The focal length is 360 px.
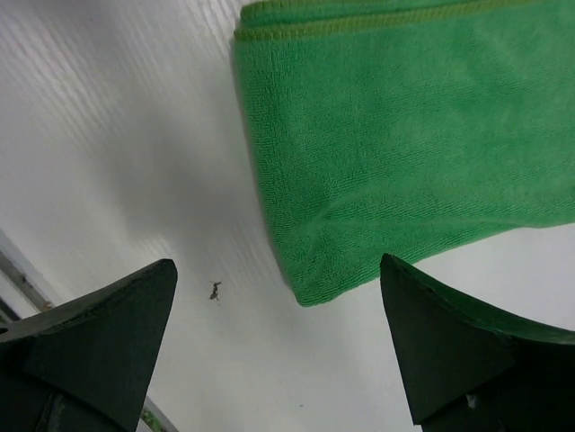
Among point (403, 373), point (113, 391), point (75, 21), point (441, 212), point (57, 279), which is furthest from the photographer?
point (441, 212)

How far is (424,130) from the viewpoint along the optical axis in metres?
0.191

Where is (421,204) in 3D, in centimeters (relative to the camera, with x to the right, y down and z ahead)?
(7.6, -0.8, 20.4)

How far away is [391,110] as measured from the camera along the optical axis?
18.2 centimetres

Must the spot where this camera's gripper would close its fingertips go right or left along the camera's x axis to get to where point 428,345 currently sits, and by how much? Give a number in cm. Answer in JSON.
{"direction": "right", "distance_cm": 4.4}

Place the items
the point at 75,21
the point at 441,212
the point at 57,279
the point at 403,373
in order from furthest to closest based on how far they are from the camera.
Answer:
the point at 441,212
the point at 57,279
the point at 75,21
the point at 403,373

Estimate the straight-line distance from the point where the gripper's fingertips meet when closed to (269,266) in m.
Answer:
0.062

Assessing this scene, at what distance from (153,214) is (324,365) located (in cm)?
15.5

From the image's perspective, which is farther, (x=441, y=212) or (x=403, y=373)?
(x=441, y=212)

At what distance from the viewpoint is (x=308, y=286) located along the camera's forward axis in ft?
0.659

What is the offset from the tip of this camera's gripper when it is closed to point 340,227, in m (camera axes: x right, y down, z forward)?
(0.034, -0.014, 0.048)

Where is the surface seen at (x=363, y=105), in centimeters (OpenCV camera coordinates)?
(3.7, -5.6, 17.7)

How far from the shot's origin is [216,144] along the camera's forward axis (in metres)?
0.179

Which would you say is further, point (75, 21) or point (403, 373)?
point (75, 21)

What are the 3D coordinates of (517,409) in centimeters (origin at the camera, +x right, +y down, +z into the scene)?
(4.1, 3.4, 6.3)

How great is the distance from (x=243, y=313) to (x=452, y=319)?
0.153 m

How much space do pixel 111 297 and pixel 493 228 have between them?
0.217 m

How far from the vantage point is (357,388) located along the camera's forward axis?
262 mm

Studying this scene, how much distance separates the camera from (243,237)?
200mm

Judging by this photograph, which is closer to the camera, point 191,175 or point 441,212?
point 191,175

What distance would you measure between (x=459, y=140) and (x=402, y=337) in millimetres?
128

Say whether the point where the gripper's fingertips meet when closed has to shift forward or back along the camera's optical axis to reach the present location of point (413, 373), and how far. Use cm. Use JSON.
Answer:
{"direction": "back", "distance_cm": 4.0}

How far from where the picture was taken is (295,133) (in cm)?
17.2

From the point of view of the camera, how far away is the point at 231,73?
0.170 metres

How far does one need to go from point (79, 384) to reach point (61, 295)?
0.126 m

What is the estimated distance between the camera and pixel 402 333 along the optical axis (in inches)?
4.67

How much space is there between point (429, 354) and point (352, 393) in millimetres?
191
